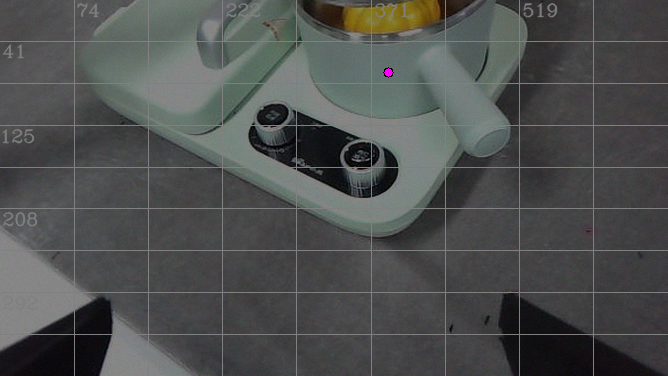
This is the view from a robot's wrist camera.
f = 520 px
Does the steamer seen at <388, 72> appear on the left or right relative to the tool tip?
Right.
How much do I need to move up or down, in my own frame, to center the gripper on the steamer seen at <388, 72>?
Up by 1.1 cm.
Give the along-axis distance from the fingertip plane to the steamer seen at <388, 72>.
28.4 cm.
